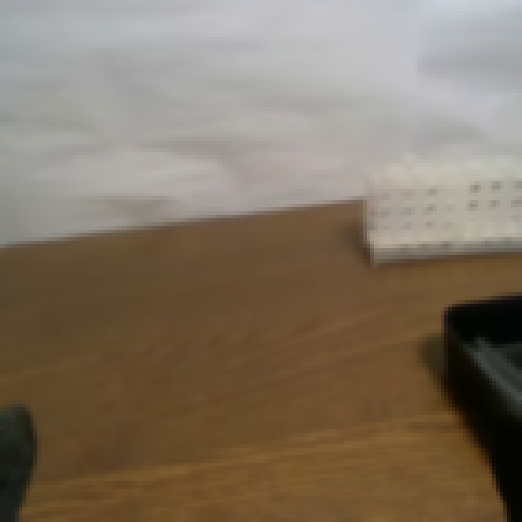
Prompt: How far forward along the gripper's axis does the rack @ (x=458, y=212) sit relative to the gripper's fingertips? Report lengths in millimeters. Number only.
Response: 390

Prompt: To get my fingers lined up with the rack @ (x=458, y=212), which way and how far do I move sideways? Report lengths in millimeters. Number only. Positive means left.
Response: -178

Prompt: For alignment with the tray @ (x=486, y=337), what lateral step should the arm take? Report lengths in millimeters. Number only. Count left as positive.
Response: -160

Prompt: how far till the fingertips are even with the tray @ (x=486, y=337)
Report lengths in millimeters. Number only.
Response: 236

